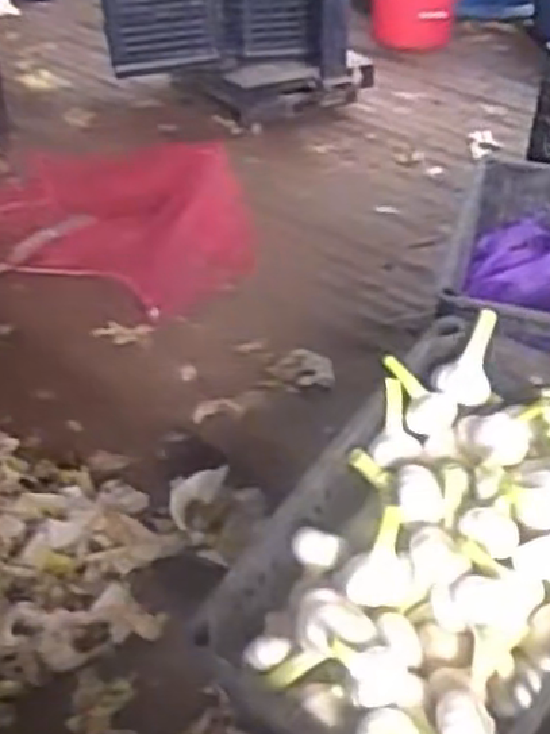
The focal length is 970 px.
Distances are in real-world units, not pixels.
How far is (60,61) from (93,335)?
1034 millimetres

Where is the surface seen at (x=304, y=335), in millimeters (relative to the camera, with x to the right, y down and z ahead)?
(42, -41, 1388)

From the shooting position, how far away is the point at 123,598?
3.638 feet

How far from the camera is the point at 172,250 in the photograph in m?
1.459

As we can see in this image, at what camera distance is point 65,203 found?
1690 mm

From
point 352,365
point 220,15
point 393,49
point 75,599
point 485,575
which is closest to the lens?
point 485,575

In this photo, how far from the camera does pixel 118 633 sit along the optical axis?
108.3 cm

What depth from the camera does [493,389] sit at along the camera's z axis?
983 mm

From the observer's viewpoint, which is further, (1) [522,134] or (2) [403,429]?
(1) [522,134]

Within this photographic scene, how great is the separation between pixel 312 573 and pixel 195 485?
331mm

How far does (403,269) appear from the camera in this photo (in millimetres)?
1548

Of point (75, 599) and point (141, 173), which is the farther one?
point (141, 173)

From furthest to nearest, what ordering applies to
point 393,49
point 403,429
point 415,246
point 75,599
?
point 393,49 → point 415,246 → point 75,599 → point 403,429

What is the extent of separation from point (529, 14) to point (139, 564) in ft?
6.588

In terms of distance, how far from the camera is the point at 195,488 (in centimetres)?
120.0

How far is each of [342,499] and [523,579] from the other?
0.195 m

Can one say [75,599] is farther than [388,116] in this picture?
No

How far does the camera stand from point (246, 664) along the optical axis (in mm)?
854

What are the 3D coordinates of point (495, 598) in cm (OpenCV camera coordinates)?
(19.1, 20.0, 82.2)

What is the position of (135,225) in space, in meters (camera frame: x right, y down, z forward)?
(-0.213, -0.214, 1.533)

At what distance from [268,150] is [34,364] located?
0.697m

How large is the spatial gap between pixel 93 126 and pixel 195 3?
295mm

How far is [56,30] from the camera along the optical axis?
229.9 centimetres
